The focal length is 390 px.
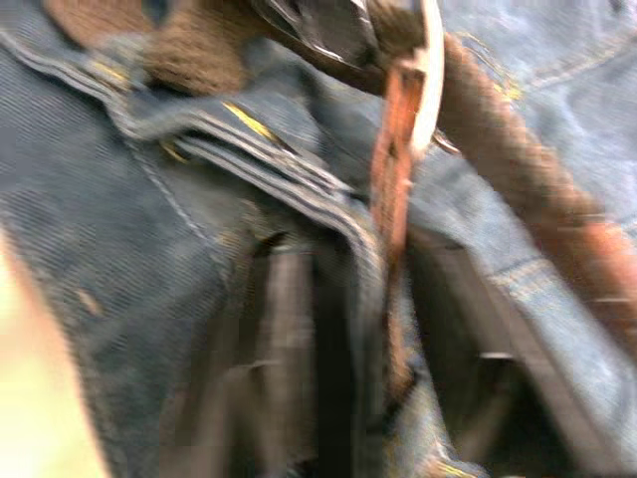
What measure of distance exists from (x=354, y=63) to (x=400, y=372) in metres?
0.077

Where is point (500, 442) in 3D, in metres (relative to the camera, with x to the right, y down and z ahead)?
(0.029, 0.033, 0.062)

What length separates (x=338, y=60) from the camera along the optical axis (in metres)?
0.102

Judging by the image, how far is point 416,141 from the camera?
0.282 ft

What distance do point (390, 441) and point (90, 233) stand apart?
8.3cm

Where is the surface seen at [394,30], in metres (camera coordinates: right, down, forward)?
(0.018, -0.049, 0.095)

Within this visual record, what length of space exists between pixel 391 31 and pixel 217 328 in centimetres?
7.9

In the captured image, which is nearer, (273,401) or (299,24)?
(273,401)

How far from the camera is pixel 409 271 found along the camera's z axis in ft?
0.266

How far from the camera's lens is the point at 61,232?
0.306 feet

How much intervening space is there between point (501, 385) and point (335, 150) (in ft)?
0.262

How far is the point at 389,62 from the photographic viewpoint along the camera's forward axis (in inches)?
3.83

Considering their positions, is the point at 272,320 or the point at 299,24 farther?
the point at 299,24

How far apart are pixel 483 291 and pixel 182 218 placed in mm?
73

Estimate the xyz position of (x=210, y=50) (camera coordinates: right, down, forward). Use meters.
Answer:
(-0.029, -0.050, 0.105)

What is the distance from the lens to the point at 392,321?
0.274ft

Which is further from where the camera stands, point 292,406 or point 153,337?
point 153,337

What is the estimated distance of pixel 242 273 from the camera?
0.074 metres

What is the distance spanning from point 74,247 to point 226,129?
4.6 cm

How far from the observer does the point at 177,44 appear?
101 millimetres

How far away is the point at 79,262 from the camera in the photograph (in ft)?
0.300
